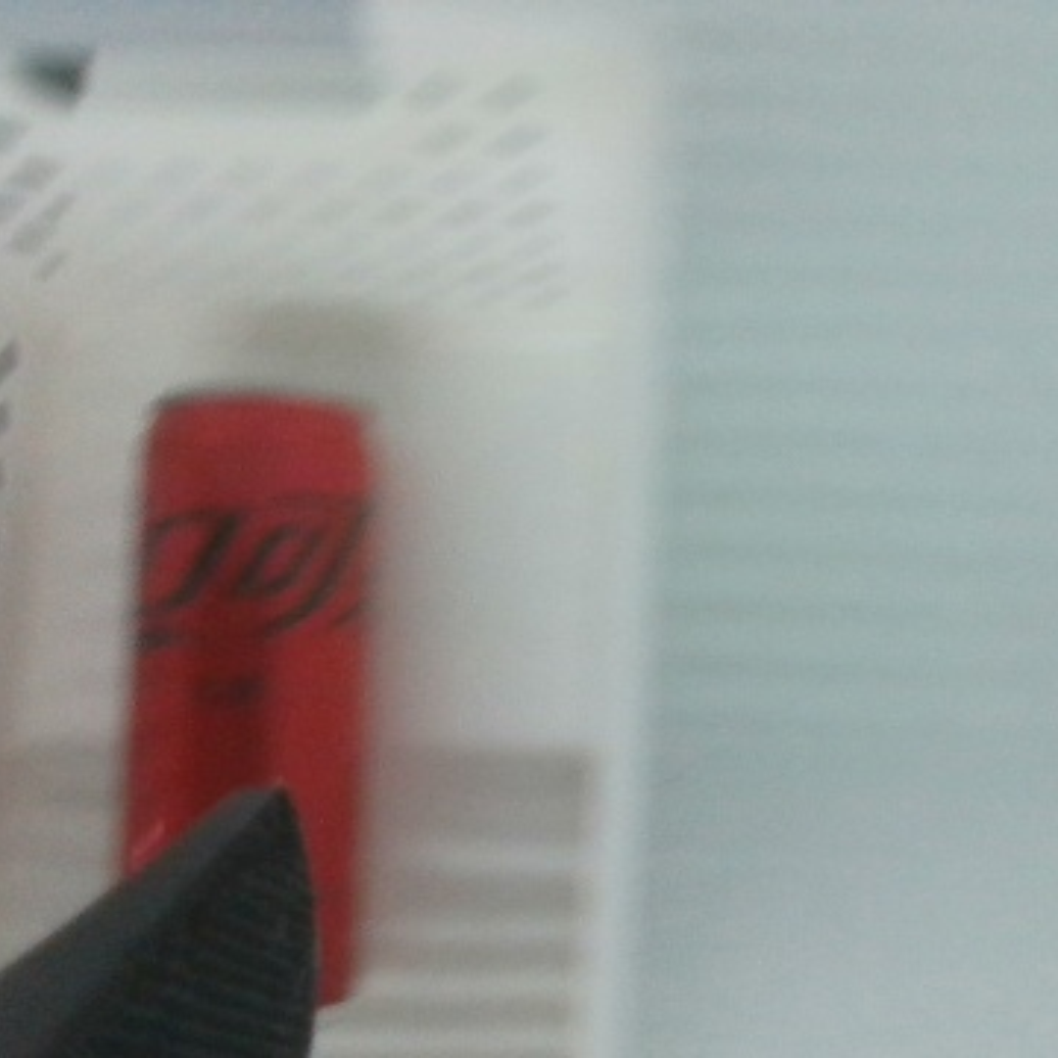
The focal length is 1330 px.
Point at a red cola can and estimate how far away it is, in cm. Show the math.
Pixel: (260, 474)
Edges: (134, 687), (366, 700)
Span in pixels = √((366 − 134)² + (700 − 687)²) = 232 px
Real span ≈ 4.9 cm
Depth = focal length × real span ÷ span in pixels = 1330 × 4.9 ÷ 232 = 28.1 cm
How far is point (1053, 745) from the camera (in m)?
0.368
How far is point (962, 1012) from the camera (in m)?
0.354
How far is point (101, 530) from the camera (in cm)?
35.0
